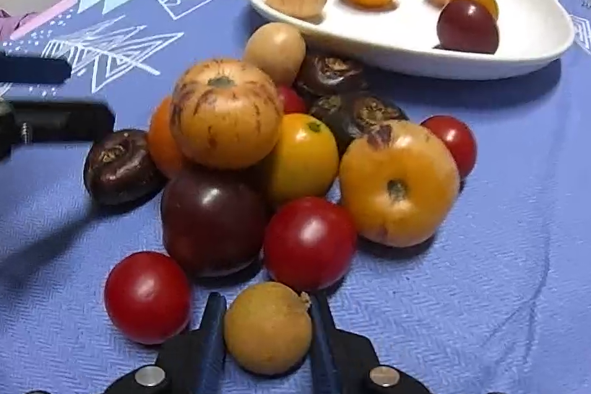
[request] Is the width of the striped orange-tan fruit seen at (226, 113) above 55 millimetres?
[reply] No.
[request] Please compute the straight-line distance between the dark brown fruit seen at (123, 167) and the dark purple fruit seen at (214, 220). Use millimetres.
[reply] 67 millimetres.
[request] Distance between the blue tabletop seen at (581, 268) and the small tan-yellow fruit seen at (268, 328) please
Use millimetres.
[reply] 135 millimetres.
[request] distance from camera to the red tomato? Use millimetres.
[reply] 113 millimetres.
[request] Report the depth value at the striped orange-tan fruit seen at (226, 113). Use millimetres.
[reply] 109 millimetres.
